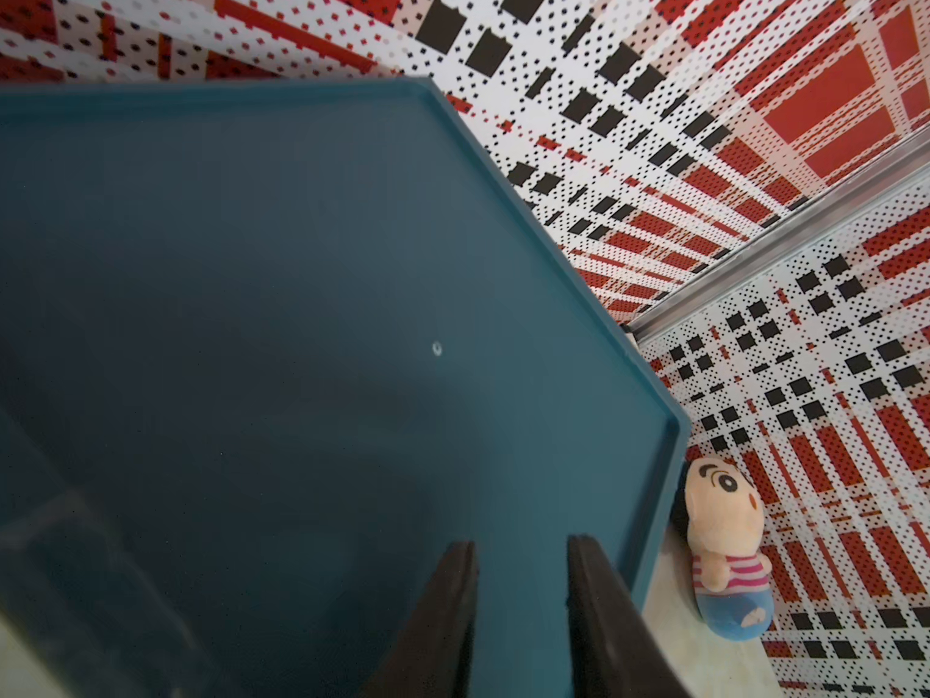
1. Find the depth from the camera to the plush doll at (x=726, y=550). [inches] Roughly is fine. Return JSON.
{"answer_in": 17}
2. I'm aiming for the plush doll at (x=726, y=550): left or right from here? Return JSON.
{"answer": "right"}
